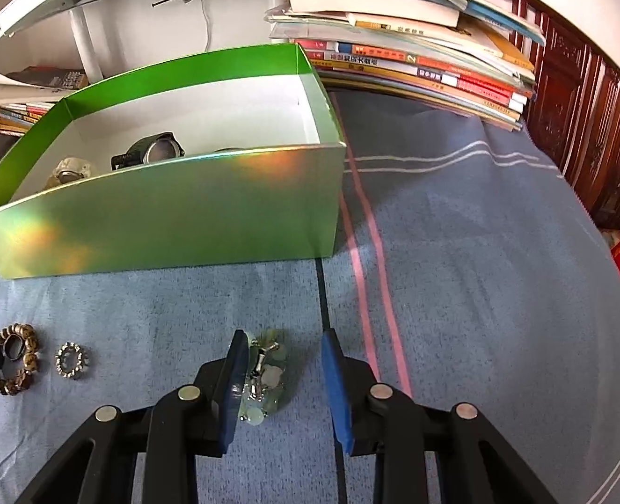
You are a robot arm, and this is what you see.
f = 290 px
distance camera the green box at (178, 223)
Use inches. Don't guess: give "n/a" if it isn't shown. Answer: 5.0 inches
